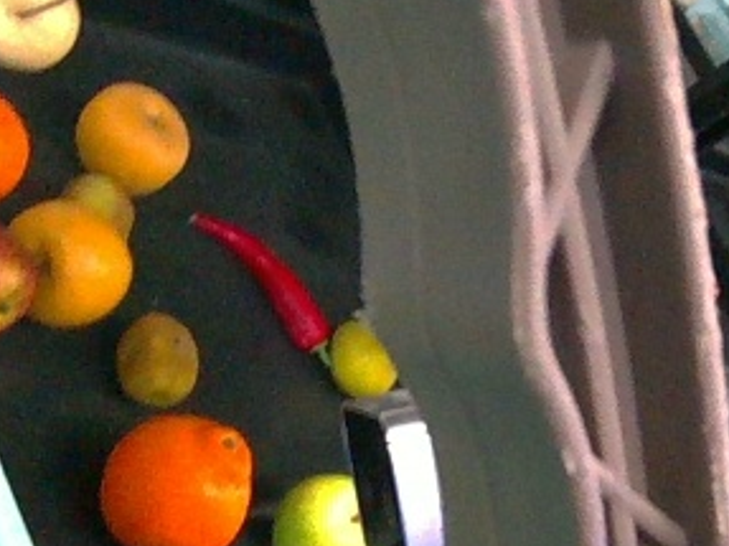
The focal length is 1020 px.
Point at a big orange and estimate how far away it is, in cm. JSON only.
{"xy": [179, 476], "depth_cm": 61.2}
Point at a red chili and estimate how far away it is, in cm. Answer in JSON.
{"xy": [290, 298], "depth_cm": 86.9}
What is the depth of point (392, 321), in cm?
6.5
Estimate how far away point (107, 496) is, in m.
0.622
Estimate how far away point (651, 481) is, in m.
0.065
